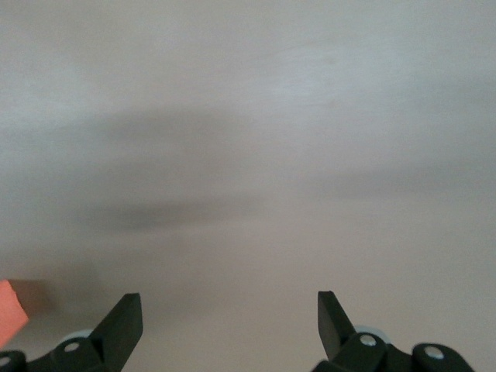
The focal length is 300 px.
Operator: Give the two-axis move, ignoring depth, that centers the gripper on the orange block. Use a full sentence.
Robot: Along its own axes, the gripper should go toward the orange block by 29.4 centimetres left and 13.0 centimetres down.
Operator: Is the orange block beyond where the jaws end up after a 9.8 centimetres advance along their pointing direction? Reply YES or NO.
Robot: YES
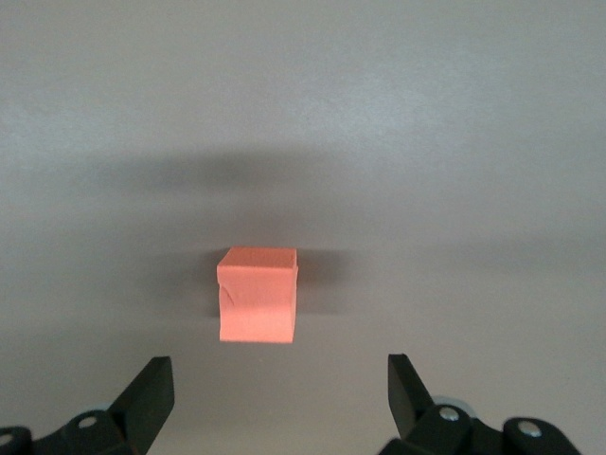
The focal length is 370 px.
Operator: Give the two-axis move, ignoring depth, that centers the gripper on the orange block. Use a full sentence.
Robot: Along its own axes, the gripper should go toward the orange block by 2.6 centimetres left and 0.6 centimetres up.
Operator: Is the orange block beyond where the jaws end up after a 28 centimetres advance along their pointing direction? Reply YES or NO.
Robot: NO
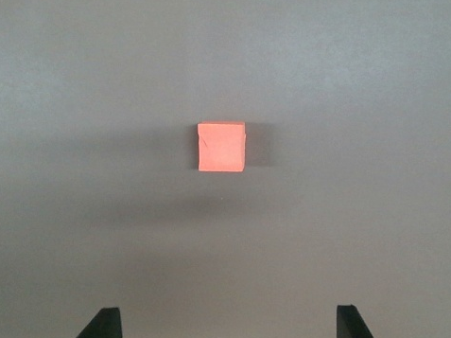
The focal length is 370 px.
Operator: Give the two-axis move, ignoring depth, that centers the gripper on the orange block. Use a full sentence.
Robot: Along its own axes, the gripper should go toward the orange block by 3.0 centimetres left and 7.4 centimetres up.
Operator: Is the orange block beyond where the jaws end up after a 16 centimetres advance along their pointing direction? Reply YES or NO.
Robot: YES
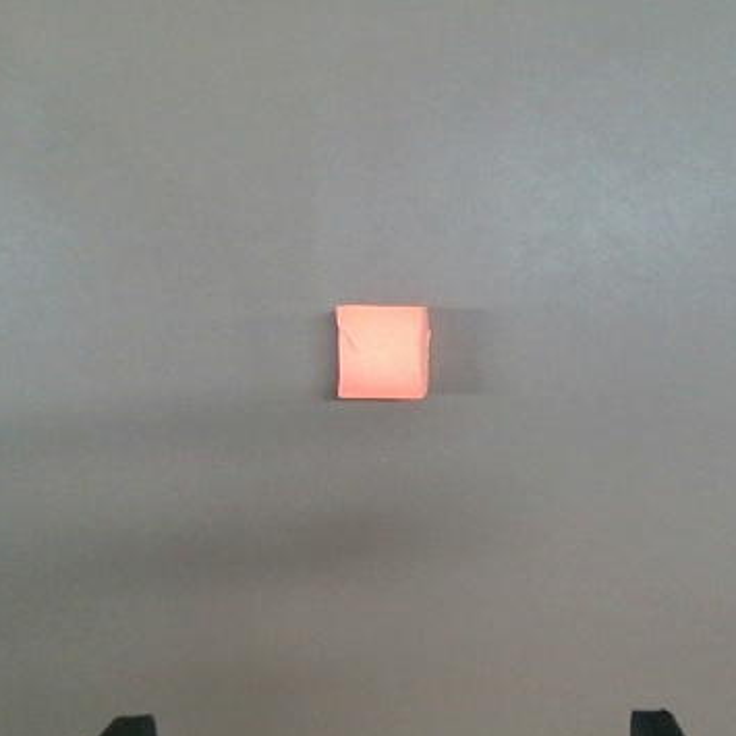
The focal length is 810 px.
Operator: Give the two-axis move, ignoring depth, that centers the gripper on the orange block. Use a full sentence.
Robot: Along its own axes, the gripper should go toward the orange block by 3.1 centimetres left and 8.0 centimetres up.
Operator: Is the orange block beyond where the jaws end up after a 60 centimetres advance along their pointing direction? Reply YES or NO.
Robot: NO
